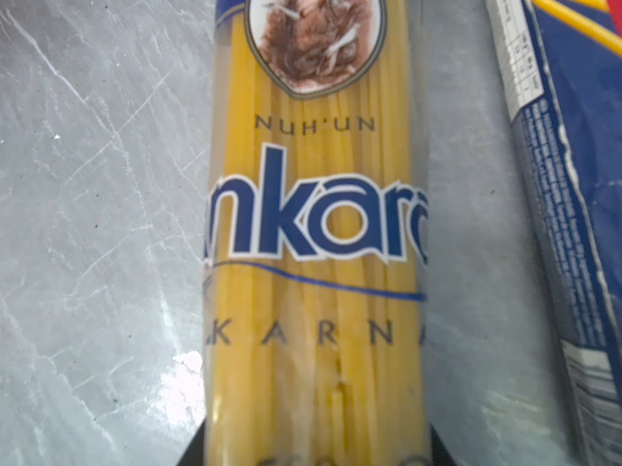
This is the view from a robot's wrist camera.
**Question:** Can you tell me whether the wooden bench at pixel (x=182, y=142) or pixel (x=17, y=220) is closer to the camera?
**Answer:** can't see any wooden bench

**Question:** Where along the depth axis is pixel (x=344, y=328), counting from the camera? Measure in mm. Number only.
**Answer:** 64

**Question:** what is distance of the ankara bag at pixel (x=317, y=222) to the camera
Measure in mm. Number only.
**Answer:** 68

